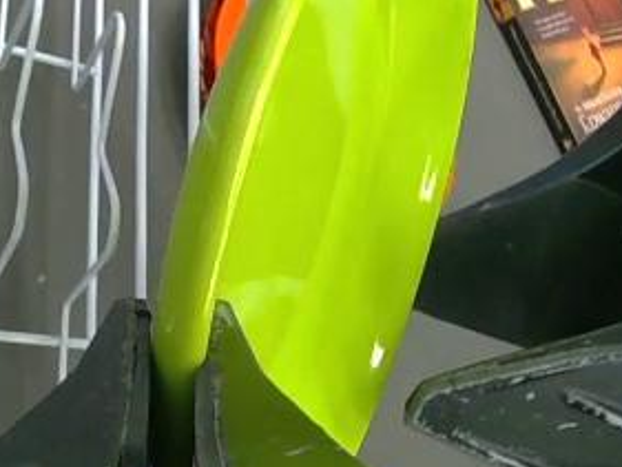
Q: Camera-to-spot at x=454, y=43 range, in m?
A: That's 0.22 m.
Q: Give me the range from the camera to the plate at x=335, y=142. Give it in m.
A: 0.20 m.
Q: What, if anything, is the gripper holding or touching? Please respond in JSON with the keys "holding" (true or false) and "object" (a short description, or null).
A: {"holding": true, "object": "glossy lime-green dish"}
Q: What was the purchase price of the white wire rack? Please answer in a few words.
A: The photo cannot show that.
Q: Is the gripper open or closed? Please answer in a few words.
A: Closed on an object.
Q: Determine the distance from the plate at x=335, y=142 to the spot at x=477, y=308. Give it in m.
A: Approximately 0.12 m.
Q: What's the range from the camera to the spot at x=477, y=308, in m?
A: That's 0.29 m.
